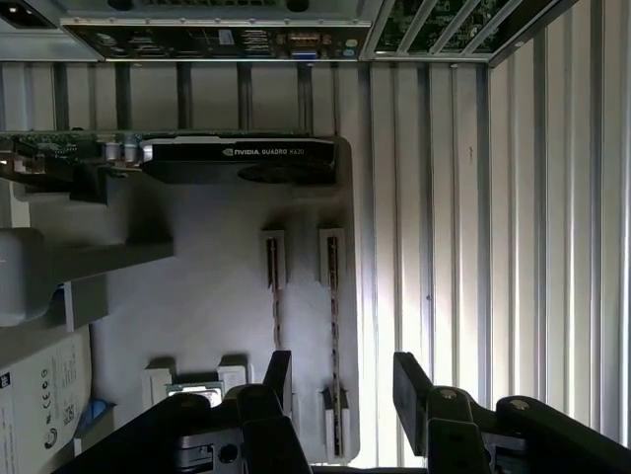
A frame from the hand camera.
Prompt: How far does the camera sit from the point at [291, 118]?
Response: 252 mm

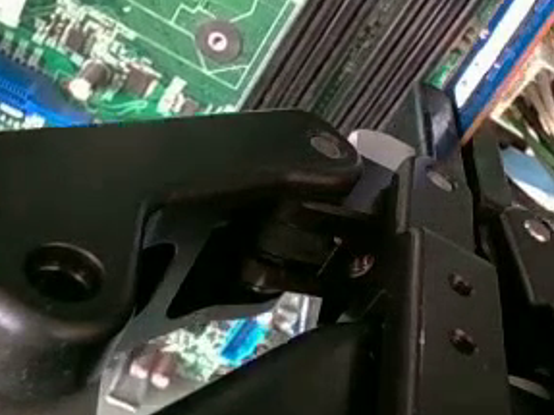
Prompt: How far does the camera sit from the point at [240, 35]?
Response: 195 mm

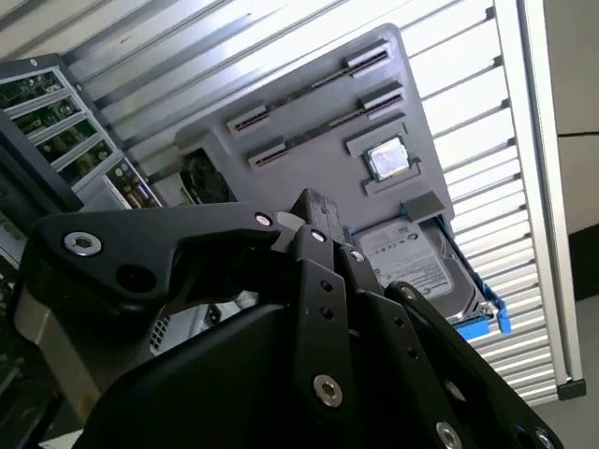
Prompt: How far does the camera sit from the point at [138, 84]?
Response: 318 mm

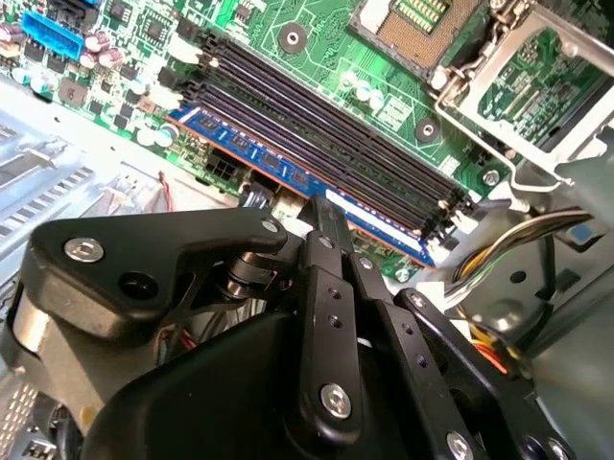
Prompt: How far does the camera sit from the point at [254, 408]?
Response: 63 mm

